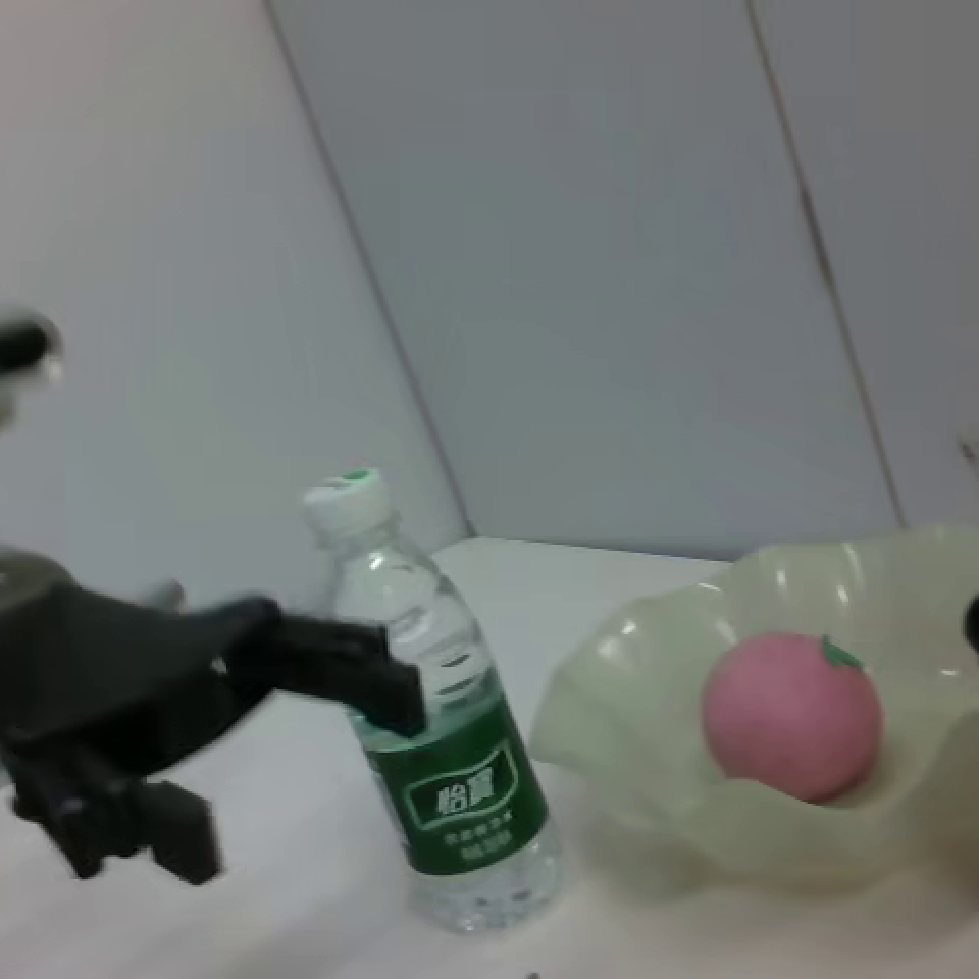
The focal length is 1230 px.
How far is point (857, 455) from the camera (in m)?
0.621
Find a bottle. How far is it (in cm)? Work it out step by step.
Location: (439, 745)
Endpoints: (342, 476), (508, 922)
Apparent size = sqrt((508 - 342)^2 + (922 - 476)^2) = 476 px
Real size ≈ 17.6 cm
Depth = focal length * real size / apparent size = 1230 * 17.6 / 476 = 45.5 cm
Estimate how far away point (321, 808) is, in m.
0.618
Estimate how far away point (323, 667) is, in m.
0.381
